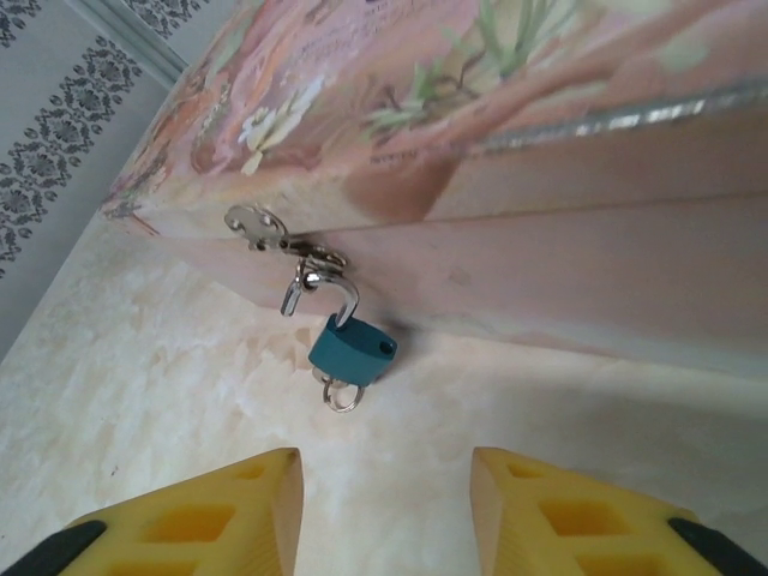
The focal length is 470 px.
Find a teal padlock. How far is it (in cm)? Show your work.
Location: (353, 353)
Edge pixels: (319, 336), (385, 369)
Span in the image = √((385 - 319)² + (369 - 336)²) = 74 px
True span ≈ 2.5 cm
Depth = focal length × true span / span in the image = 470 × 2.5 / 74 = 15.9 cm
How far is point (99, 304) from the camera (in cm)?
41.1
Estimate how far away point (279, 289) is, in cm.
18.9
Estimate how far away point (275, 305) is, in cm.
22.6
